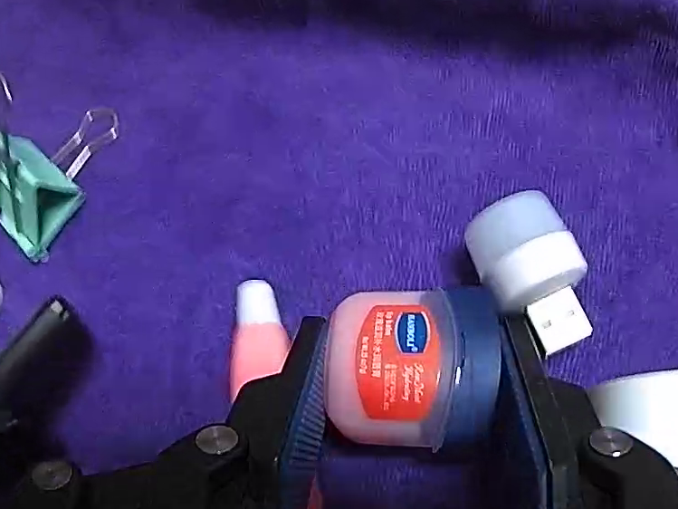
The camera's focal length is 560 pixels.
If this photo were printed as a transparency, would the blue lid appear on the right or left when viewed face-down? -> Left.
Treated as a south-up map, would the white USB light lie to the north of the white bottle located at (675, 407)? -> No.
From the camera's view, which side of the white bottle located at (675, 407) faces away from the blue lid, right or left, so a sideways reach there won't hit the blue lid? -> Right.
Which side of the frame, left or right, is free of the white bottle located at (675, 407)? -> Left.
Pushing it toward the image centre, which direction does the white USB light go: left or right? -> Left.
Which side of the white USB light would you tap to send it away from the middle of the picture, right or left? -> Left.
